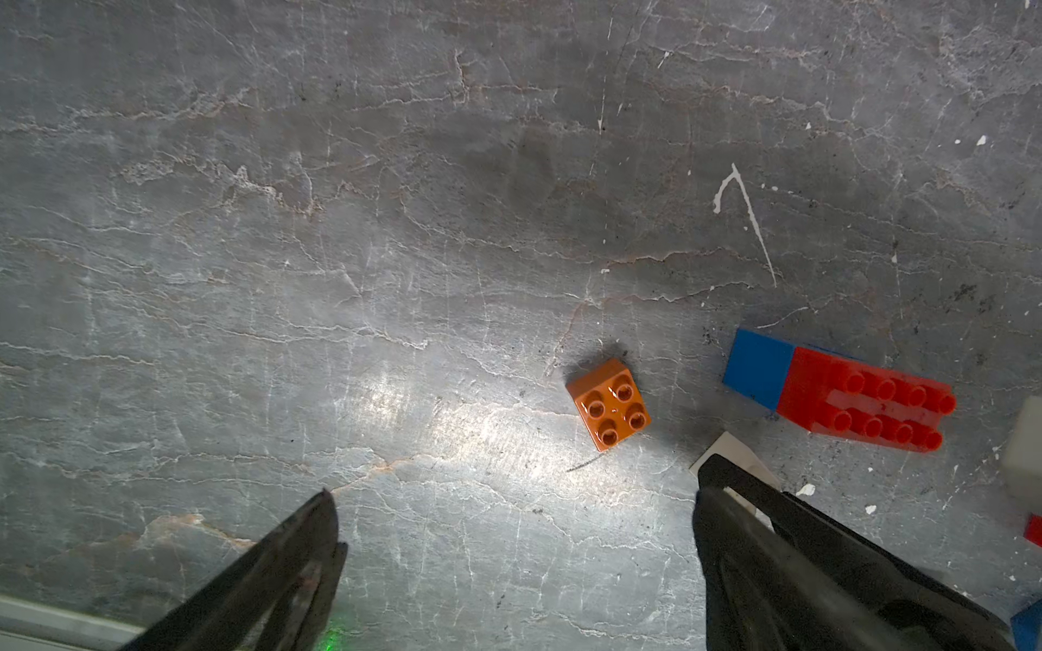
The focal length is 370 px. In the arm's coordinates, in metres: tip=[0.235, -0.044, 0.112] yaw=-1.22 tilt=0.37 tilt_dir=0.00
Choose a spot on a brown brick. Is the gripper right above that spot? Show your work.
Brown brick: at (609, 403)
Going straight down, the gripper lands at: (495, 389)
Offset right in the image ≈ 0.056 m
Offset up in the image ≈ -0.004 m
Image right, in the arm's axes = (cos(yaw), sin(yaw)) = (cos(-1.22), sin(-1.22)) = (0.344, -0.939)
Image up, in the arm's axes = (-sin(yaw), cos(yaw)) = (0.939, 0.344)
Move = offset right * image right + offset up * image up = 0.056 * (0.344, -0.939) + (-0.004) * (0.939, 0.344) = (0.016, -0.054) m
Target = tip + move = (0.235, -0.044) + (0.016, -0.054) = (0.251, -0.098) m
Length of the move = sqrt(0.016^2 + (-0.054)^2) = 0.056 m
Lined up (within 0.02 m)? 0.056 >= 0.02, so no
